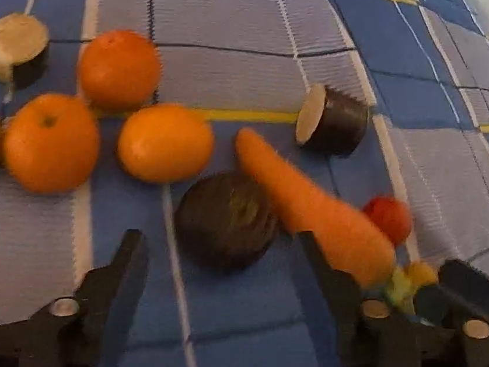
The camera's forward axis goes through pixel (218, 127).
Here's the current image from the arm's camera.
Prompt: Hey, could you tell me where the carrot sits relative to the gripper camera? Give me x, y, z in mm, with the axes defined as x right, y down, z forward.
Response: (62, 46, 148)

